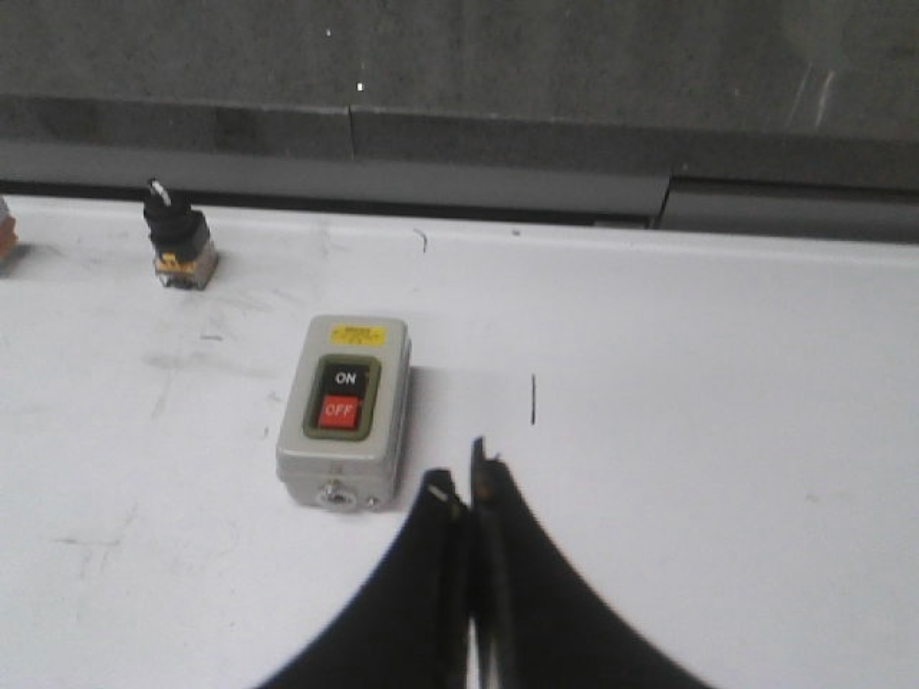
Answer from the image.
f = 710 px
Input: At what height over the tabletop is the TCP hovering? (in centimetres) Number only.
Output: 23.1
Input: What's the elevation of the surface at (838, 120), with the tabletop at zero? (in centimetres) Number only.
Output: 9.1
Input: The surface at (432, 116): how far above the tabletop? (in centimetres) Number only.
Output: 9.1
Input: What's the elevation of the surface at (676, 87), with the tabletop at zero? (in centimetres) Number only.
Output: 9.1
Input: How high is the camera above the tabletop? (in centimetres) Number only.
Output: 33.9
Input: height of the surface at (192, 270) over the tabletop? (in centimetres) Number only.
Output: 1.9
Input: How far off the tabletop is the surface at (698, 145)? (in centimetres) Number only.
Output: 8.0
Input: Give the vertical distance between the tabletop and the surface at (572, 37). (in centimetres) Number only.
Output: 9.1
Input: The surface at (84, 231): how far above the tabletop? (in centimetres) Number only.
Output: 0.0
